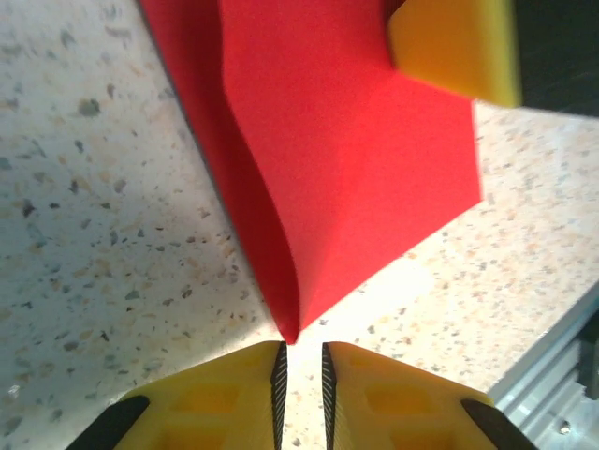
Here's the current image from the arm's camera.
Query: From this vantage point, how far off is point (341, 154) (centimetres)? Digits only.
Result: 10.4
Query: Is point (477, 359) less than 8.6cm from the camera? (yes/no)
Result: no
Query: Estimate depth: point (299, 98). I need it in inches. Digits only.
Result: 3.6
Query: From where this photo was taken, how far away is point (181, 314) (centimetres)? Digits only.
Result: 9.2
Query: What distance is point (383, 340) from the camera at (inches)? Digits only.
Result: 5.3
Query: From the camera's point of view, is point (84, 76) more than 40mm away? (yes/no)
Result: yes
